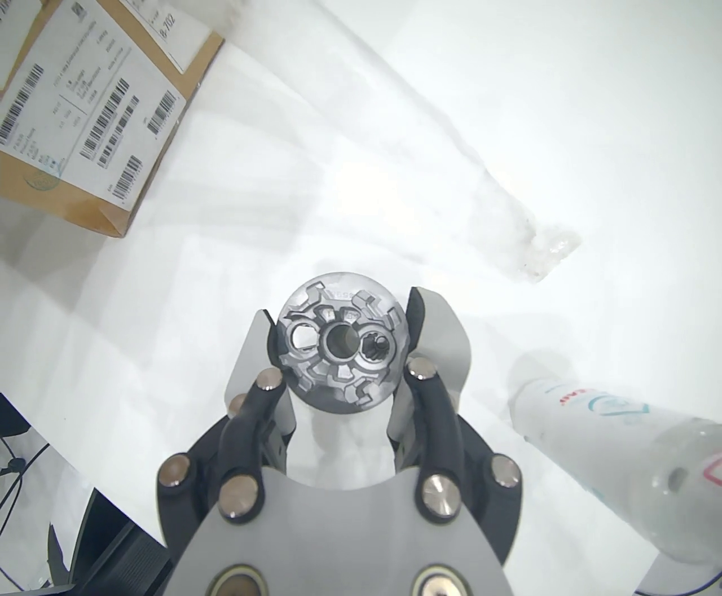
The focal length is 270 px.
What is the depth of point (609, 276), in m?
0.15
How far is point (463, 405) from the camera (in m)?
0.16
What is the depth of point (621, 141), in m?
0.15
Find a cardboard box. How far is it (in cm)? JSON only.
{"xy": [104, 79], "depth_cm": 15.1}
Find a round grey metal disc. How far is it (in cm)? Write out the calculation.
Position in the image: (342, 328)
Endpoints: (336, 273), (350, 412)
Apparent size = √((350 - 336)² + (412 - 273)²) = 140 px
Real size ≈ 5.6 cm
Depth = focal length · real size / apparent size = 270 · 5.6 / 140 = 10.8 cm
